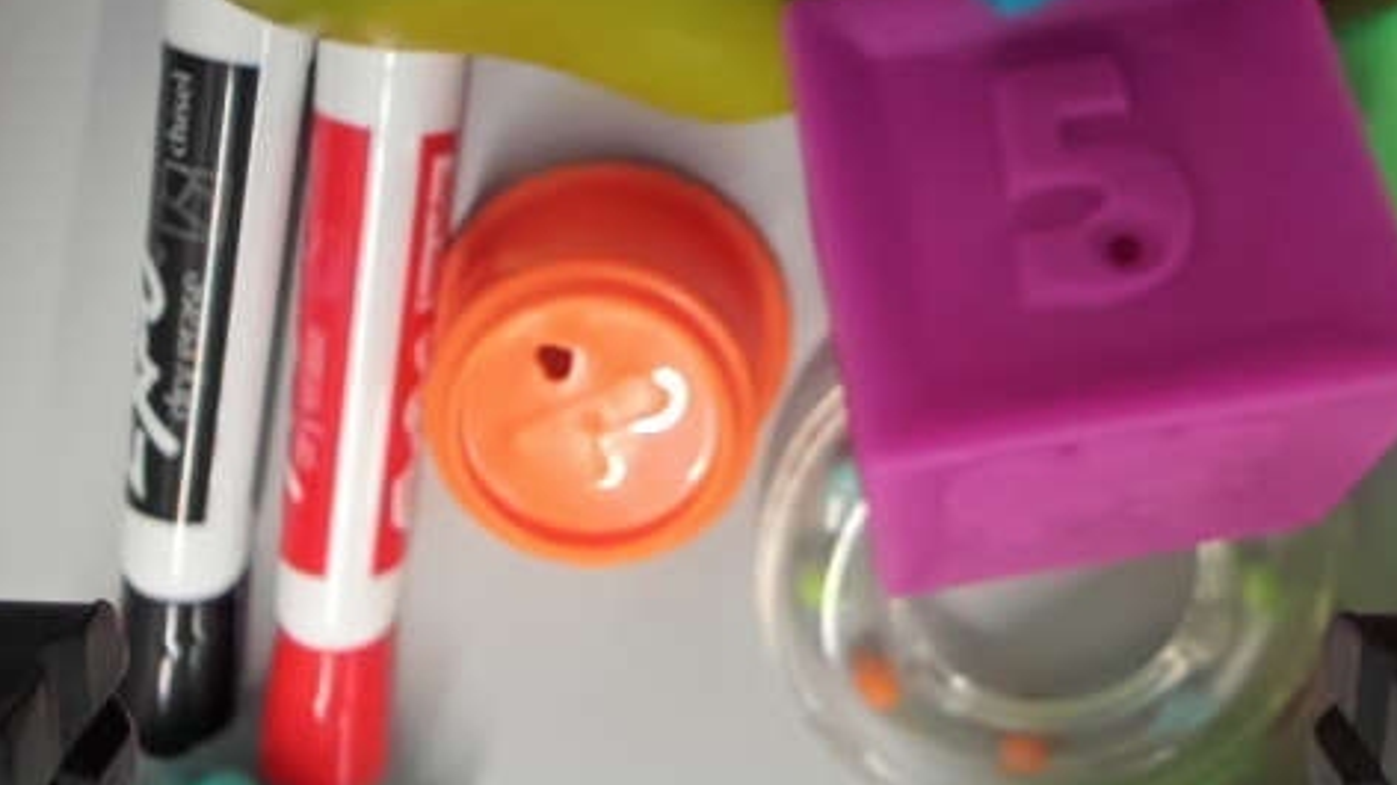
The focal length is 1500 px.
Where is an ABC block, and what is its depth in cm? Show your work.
Location: (1129, 300)
Edge pixels: (831, 300), (1387, 199)
Size in pixels = √((1387 − 831)² + (300 − 199)²) = 565 px
Actual size ≈ 5.3 cm
Depth = focal length × actual size / size in pixels = 1500 × 5.3 / 565 = 14.1 cm
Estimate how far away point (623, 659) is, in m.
0.22
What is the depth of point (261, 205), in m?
0.19
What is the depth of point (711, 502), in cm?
18.6
